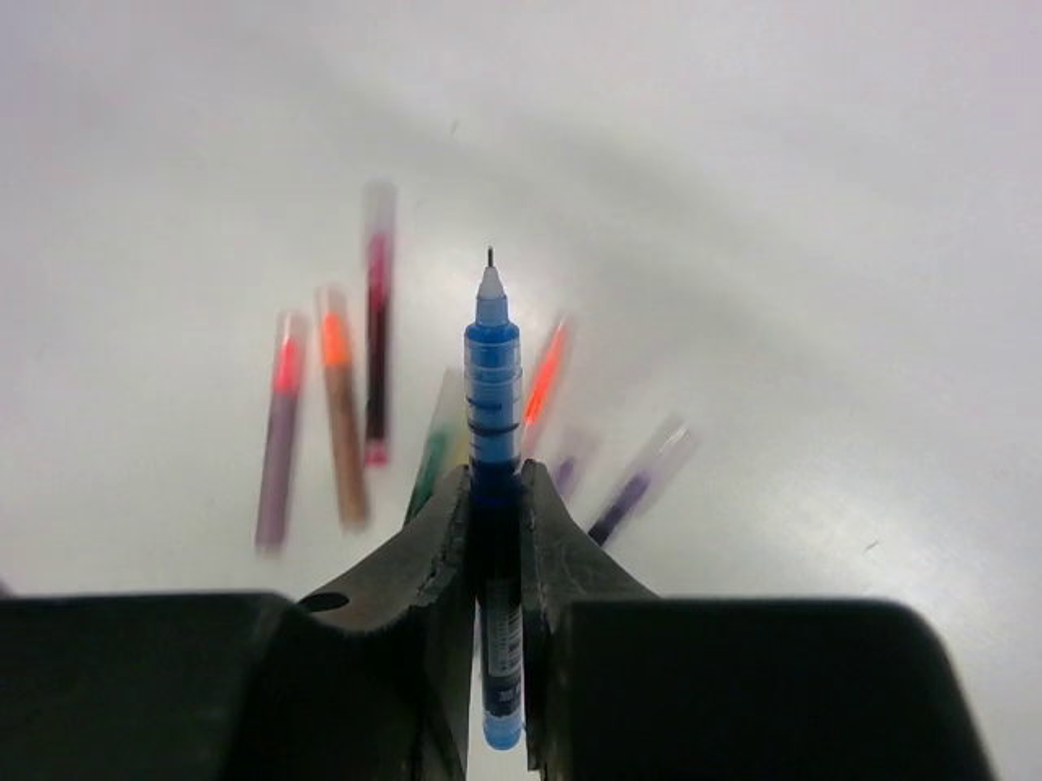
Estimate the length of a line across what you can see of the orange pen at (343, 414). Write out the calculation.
Real span: about 11.5 cm
Endpoints: (329, 286), (355, 521)
Apparent span = sqrt((355 - 329)^2 + (521 - 286)^2) = 236 px
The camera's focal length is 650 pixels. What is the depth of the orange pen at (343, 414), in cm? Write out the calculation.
Distance = focal length * real span / apparent span = 650 * 11.5 / 236 = 31.7 cm
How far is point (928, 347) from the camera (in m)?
0.25
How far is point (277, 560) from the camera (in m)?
0.31
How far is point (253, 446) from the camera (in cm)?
31.6
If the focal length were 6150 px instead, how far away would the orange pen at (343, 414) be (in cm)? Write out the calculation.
Distance = focal length * real span / apparent span = 6150 * 11.5 / 236 = 299.7 cm
